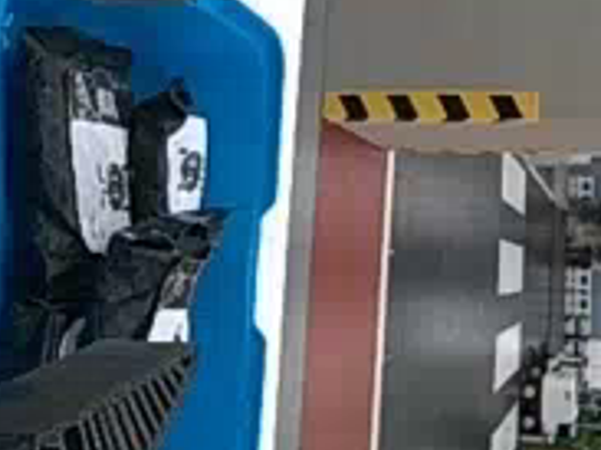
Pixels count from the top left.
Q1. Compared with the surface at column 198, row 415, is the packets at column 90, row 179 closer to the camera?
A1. yes

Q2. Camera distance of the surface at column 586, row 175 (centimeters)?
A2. about 1105.6 centimeters

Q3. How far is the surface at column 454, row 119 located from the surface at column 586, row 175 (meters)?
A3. about 9.523 meters

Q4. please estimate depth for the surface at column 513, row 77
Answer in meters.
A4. about 2.359 meters

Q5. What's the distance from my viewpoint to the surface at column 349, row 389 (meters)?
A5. about 3.071 meters

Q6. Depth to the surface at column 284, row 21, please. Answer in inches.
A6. about 26.1 inches

